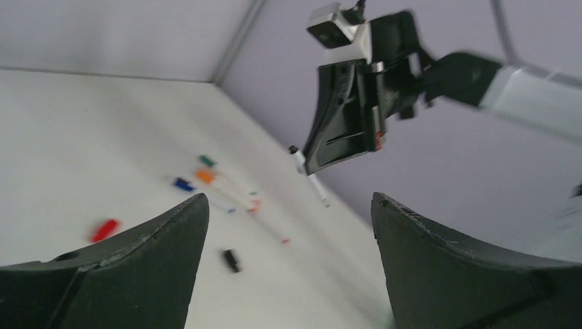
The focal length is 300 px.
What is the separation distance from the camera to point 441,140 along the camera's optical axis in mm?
699

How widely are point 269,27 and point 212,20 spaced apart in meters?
0.16

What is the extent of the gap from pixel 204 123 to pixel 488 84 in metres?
0.53

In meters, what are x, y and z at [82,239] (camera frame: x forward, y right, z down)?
(0.320, -0.230, 0.081)

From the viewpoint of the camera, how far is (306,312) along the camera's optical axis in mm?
424

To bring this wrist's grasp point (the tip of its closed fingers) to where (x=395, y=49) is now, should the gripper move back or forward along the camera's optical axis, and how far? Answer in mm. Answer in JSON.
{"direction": "forward", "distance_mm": 196}

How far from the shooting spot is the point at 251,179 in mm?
600

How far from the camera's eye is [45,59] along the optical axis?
497 millimetres

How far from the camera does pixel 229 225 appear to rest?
18.34 inches

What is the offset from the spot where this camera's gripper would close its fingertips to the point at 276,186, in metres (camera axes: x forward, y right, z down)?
(0.486, -0.033, 0.027)

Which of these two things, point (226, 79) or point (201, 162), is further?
point (226, 79)

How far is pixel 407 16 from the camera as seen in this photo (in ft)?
1.14

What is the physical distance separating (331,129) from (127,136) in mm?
357

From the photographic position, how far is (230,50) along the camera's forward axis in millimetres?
848

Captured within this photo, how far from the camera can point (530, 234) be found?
0.66m

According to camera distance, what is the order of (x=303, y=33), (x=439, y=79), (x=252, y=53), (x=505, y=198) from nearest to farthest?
(x=439, y=79), (x=505, y=198), (x=303, y=33), (x=252, y=53)

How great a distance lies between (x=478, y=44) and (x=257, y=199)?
1.909ft

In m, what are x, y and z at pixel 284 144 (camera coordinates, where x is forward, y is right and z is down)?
(0.862, -0.023, -0.062)

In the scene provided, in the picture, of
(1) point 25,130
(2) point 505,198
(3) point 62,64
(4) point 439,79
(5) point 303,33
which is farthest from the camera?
(5) point 303,33

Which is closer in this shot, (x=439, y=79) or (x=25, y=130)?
(x=439, y=79)

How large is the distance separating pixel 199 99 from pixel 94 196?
417 millimetres

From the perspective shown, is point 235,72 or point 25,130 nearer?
point 25,130

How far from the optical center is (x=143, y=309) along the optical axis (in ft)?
0.28

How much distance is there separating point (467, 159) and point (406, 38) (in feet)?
1.50

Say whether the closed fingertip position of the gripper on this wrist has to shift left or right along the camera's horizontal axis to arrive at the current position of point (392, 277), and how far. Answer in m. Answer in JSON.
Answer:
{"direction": "right", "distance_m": 0.042}

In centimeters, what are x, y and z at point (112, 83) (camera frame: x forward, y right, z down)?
(57.2, -35.3, -16.1)

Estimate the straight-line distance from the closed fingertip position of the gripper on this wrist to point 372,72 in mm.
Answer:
210
